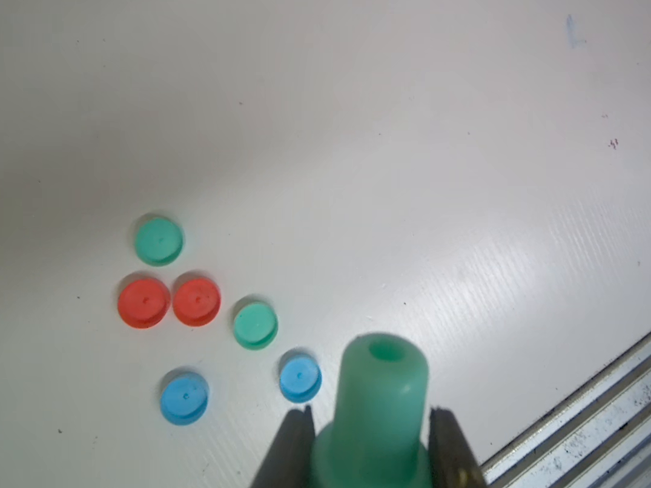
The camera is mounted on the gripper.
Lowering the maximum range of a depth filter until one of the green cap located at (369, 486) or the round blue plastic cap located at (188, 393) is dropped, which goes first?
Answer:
The round blue plastic cap
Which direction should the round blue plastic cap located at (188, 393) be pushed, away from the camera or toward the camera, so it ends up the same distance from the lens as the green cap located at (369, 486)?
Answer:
Toward the camera
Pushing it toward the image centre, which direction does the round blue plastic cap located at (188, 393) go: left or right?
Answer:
Right
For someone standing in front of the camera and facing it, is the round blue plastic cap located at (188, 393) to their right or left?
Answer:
Right
